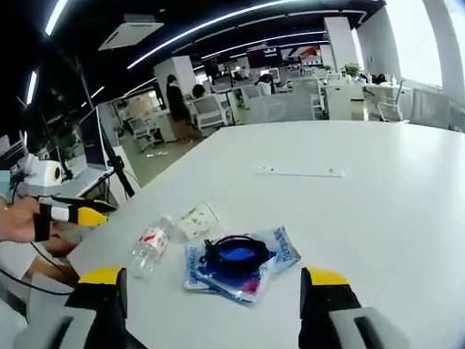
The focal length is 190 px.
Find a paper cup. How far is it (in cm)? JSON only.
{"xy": [200, 219], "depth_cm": 42.7}
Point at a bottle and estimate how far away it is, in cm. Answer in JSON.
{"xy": [151, 244], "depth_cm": 39.9}
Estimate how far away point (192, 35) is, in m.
4.253
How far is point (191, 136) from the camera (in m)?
4.097
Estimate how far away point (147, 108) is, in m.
5.197
